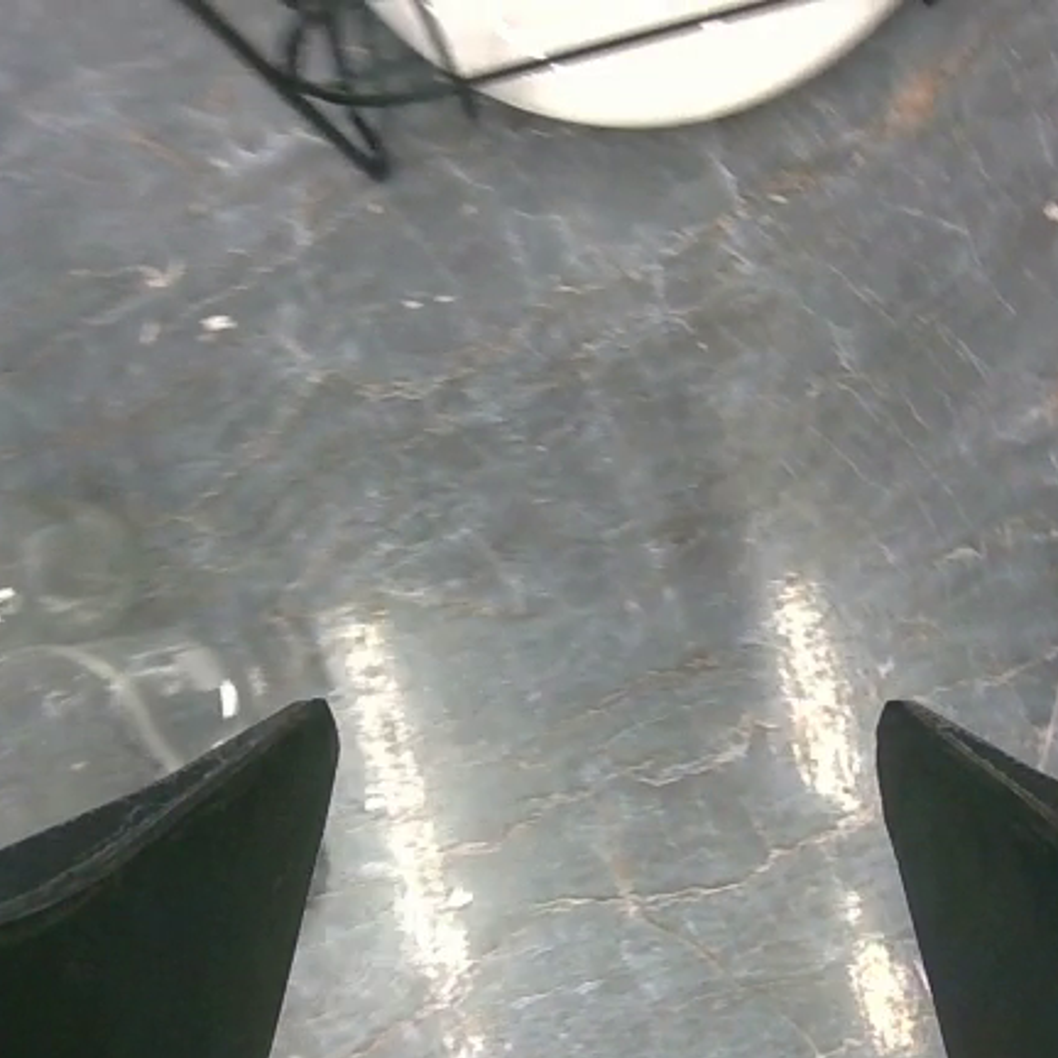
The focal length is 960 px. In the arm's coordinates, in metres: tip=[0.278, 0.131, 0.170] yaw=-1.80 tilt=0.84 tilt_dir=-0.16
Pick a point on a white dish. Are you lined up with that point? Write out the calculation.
White dish: pixel (726, 67)
Going straight down, the gripper lands at: (644, 641)
Gap right in the picture ≈ 0.024 m
Gap up in the picture ≈ 0.161 m
Picture right, in the arm's axes = (cos(yaw), sin(yaw)) = (cos(-1.80), sin(-1.80)) = (-0.227, -0.974)
Picture up, in the arm's axes = (-sin(yaw), cos(yaw)) = (0.974, -0.227)
Move = gap right · picture right + gap up · picture up = 0.024 · (-0.227, -0.974) + 0.161 · (0.974, -0.227) = (0.151, -0.060) m
New position = tip + move = (0.278, 0.131) + (0.151, -0.060) = (0.429, 0.071) m
Length of the move = √(0.151² + (-0.060)²) = 0.162 m
Lined up (within 0.02 m)? 0.162 ≥ 0.02, so no
